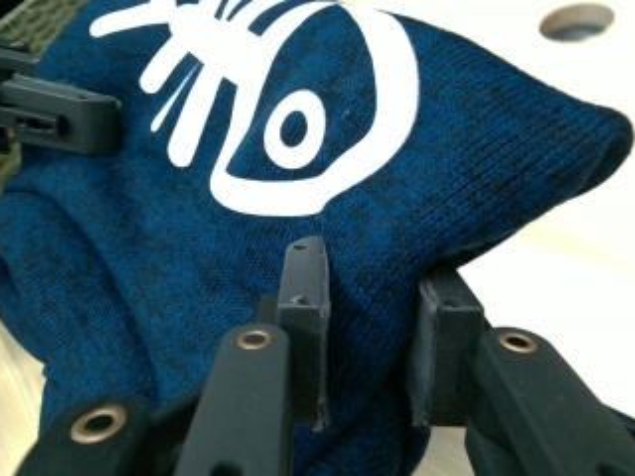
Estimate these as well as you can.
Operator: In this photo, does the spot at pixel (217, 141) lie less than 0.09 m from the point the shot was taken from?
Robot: no
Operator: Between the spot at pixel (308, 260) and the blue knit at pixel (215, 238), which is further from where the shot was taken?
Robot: the blue knit at pixel (215, 238)
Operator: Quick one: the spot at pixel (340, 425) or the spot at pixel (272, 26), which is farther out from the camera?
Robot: the spot at pixel (272, 26)
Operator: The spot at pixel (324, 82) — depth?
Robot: around 0.097 m
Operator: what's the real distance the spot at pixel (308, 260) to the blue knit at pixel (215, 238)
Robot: around 0.045 m
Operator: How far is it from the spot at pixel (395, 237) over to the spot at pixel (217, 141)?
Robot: around 0.078 m
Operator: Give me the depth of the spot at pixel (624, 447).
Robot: around 0.045 m
